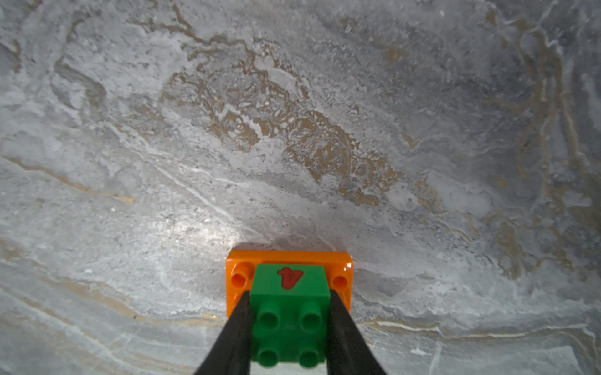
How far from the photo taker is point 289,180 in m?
0.11

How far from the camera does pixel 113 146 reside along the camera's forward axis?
105 millimetres

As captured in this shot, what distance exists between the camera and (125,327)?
11.9 centimetres

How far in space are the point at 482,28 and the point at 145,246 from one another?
196mm

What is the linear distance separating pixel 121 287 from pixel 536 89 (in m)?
0.23

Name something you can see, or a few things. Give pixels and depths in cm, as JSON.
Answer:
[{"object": "longer orange brick", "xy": [288, 258], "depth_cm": 10.5}, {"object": "green brick", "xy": [290, 324], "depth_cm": 8.2}, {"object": "table", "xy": [293, 130], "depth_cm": 10.5}]

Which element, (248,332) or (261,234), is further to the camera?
(261,234)

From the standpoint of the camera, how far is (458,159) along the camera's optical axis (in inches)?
4.23

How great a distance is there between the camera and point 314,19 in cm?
9.7

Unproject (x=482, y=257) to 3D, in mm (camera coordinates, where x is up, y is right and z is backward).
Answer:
(-38, 105, -115)

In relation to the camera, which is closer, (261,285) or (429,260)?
(261,285)

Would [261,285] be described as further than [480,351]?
No

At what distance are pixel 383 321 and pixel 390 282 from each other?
0.02m

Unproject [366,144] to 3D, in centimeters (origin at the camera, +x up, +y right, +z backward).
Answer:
(1.8, 3.8, -10.6)

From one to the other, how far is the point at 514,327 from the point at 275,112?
17.7cm

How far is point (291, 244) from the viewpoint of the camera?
0.371 feet

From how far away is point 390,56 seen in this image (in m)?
0.10

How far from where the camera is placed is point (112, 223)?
11.0cm
